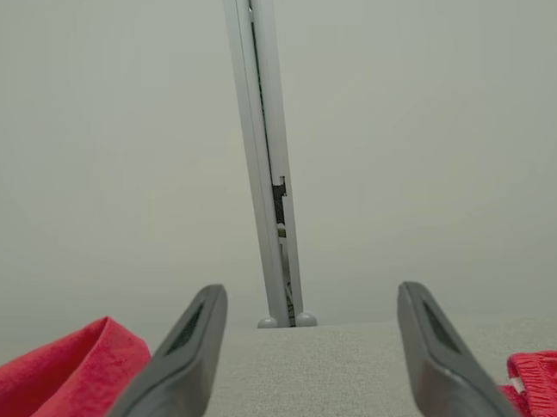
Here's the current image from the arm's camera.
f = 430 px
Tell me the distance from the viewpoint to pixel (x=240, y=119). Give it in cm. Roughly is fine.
The camera sees pixel (x=240, y=119) at a depth of 71 cm.
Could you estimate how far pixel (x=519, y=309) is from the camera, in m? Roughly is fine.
Pixel (x=519, y=309) appears at a camera distance of 0.74 m.
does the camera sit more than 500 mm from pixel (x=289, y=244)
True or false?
True
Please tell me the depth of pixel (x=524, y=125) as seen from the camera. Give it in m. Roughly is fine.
Pixel (x=524, y=125) is at a depth of 0.66 m.
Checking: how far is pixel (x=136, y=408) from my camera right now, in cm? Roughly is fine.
From where the picture was taken, pixel (x=136, y=408) is about 8 cm away.
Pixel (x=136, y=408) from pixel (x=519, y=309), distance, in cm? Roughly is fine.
Going straight from pixel (x=136, y=408) to pixel (x=519, y=309) covers 82 cm.
